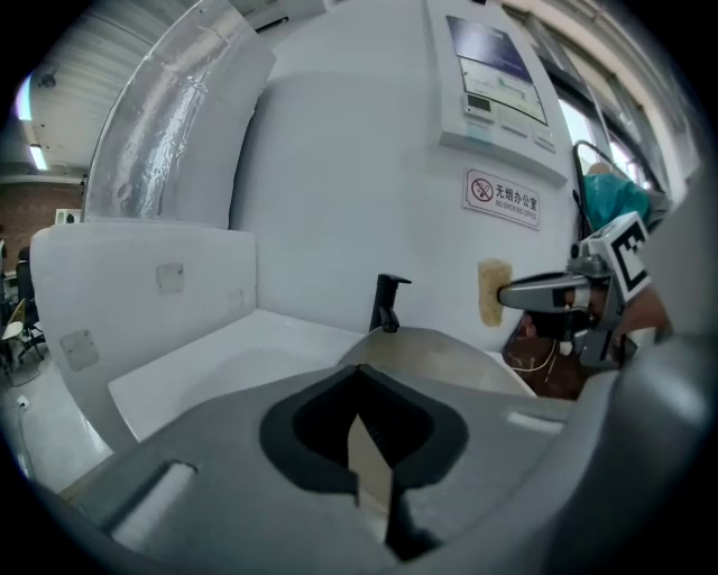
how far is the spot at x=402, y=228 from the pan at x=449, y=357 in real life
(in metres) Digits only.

0.303

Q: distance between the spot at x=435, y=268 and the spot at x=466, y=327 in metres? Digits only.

0.183

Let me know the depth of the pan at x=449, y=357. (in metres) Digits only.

0.270

